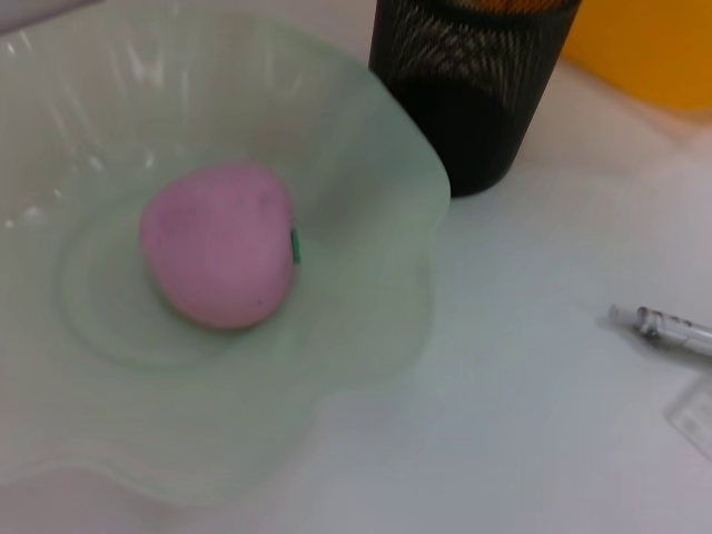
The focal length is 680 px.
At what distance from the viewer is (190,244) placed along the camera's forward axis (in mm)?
243

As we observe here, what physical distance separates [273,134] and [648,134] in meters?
0.197

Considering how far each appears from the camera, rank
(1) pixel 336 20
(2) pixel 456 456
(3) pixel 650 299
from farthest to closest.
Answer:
(1) pixel 336 20 → (3) pixel 650 299 → (2) pixel 456 456

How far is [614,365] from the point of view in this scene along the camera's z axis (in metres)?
0.283

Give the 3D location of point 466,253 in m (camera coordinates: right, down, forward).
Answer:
(0.054, -0.008, 0.309)

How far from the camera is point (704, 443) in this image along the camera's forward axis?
26.7 cm

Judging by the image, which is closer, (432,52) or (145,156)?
(432,52)

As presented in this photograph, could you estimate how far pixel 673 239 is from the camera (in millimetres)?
322

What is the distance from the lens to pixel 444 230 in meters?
0.314

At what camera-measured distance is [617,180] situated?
13.37 inches

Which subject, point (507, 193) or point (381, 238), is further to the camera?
point (507, 193)

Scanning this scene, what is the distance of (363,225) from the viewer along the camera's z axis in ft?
0.926

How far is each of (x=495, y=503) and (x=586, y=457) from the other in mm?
41

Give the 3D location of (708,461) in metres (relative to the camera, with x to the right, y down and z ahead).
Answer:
(0.138, 0.074, 0.263)

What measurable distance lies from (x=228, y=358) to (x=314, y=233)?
68 mm

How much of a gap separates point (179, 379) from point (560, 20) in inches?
7.70

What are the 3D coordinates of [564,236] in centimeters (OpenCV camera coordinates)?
(10.1, -1.6, 31.8)

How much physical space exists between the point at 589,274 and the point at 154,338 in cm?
19.1

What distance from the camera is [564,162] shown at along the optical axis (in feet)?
1.127

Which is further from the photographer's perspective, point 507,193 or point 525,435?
point 507,193

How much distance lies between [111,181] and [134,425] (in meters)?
0.116

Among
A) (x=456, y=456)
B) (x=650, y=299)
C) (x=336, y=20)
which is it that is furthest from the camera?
(x=336, y=20)

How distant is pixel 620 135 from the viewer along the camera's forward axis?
357 mm
